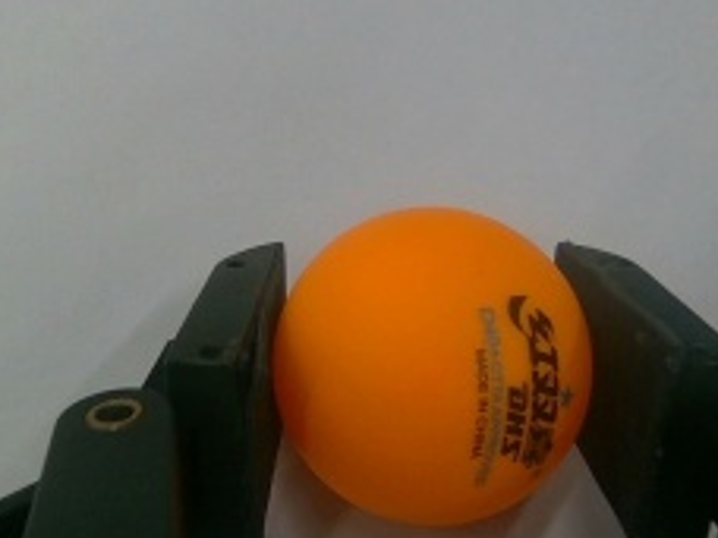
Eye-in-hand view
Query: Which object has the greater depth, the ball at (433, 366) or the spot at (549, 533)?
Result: The spot at (549, 533).
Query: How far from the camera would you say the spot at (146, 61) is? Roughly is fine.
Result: ~14 centimeters.
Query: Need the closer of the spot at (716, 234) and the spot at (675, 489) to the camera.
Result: The spot at (675, 489).
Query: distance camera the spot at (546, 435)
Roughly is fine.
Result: ~6 centimeters.
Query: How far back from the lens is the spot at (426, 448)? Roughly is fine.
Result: ~6 centimeters.
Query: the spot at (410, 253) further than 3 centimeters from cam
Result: Yep.
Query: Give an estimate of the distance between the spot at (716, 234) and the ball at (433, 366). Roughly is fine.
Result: ~8 centimeters.
